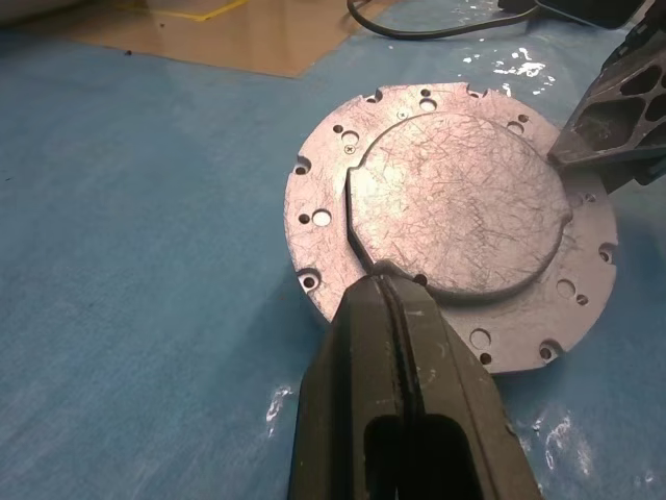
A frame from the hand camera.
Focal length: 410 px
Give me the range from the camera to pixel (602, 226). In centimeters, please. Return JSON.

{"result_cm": 11.9}

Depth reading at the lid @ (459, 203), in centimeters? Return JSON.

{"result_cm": 11.3}

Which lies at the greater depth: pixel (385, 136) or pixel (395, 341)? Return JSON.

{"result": "pixel (385, 136)"}

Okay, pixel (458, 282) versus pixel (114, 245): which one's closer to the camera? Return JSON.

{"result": "pixel (458, 282)"}

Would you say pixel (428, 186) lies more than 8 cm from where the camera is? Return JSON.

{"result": true}

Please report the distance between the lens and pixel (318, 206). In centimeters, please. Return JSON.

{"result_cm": 11.7}

